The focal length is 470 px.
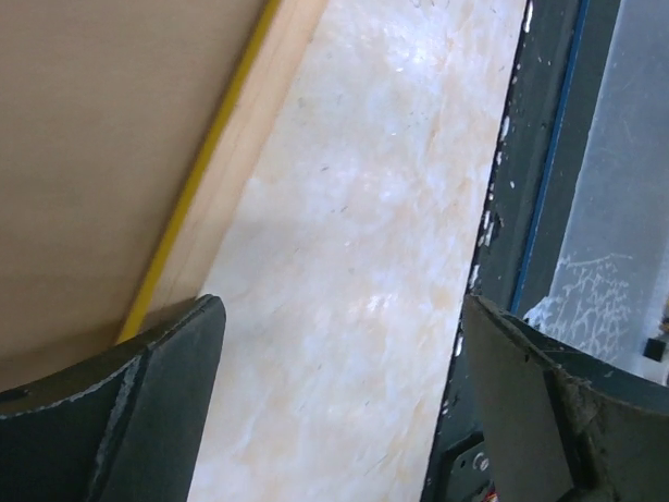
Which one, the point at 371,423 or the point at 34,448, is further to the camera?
the point at 371,423

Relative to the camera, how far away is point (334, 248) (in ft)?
0.692

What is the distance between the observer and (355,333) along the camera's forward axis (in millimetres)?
235

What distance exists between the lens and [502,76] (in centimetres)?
26.6

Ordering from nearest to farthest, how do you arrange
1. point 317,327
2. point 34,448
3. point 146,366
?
point 34,448, point 146,366, point 317,327

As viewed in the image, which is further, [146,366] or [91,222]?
[91,222]

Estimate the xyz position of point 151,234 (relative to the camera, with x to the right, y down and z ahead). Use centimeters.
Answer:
(-5.9, -0.5, 15.2)

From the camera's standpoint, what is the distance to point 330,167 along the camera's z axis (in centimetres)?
19.7

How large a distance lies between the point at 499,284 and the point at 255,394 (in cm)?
19.6

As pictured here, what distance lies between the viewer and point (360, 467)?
10.58 inches

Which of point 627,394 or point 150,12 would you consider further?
point 150,12

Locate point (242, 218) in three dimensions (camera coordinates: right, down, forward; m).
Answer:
(-0.034, -0.012, 0.174)

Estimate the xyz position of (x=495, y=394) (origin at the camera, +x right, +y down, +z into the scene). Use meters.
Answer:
(0.042, 0.037, 0.120)

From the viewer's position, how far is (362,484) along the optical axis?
274 mm

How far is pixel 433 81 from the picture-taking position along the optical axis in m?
0.227

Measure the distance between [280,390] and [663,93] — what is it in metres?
0.467

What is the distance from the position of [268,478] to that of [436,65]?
0.694ft

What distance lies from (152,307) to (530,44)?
25.7cm

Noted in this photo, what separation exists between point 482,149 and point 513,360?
189 mm

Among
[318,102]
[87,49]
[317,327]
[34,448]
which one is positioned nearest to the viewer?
[34,448]

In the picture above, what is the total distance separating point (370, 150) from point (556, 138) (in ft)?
0.582

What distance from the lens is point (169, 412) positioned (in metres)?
0.105

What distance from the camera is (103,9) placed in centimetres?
12.8
